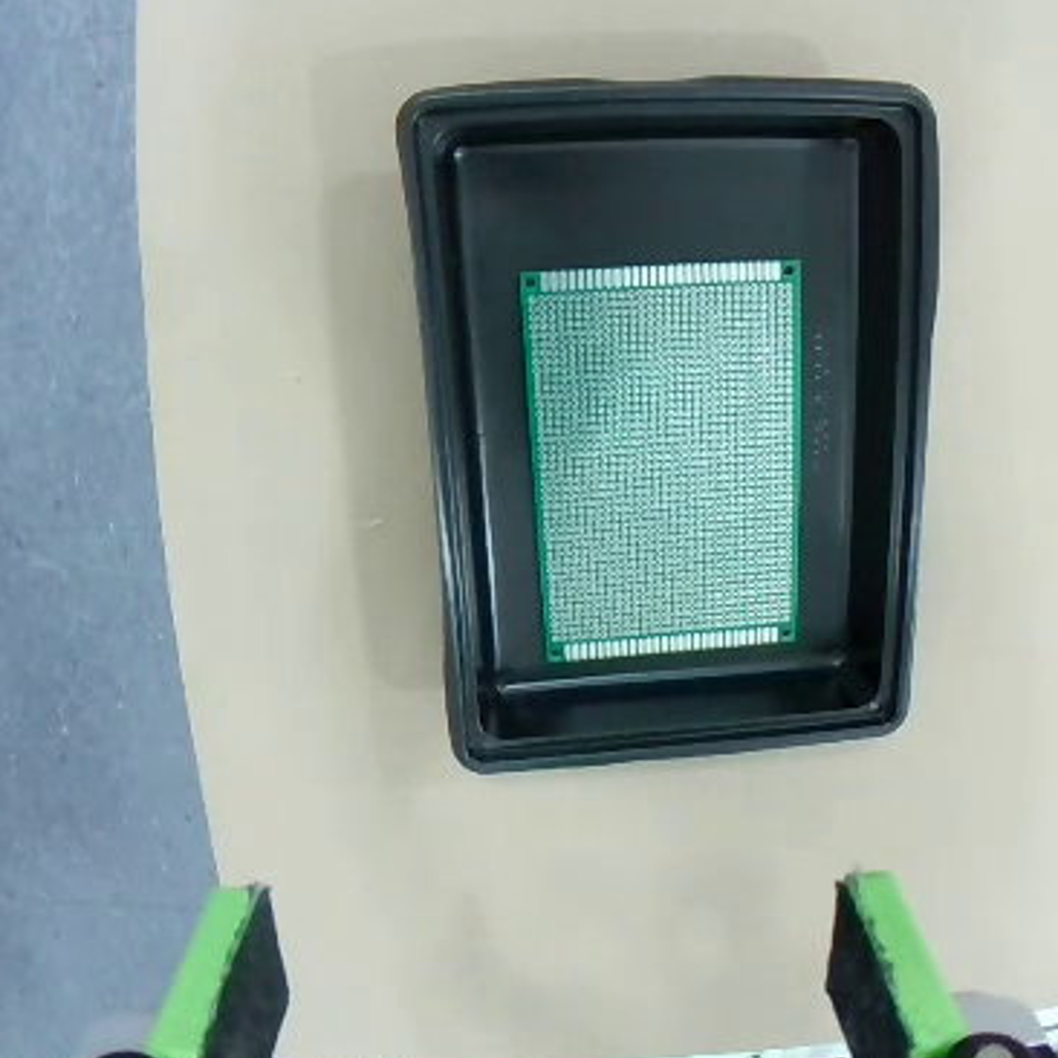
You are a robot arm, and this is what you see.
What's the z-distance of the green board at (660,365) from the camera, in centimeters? Maybe 29.0 centimeters.
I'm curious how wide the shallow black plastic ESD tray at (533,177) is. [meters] My estimate is 0.133 meters.
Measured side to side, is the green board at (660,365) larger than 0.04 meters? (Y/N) Y
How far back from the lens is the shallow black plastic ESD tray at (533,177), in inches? Somewhere near 10.5 inches.
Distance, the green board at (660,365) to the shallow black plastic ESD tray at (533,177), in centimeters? I'd say 6.4 centimeters.
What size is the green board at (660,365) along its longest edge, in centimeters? About 11.8 centimeters, I think.
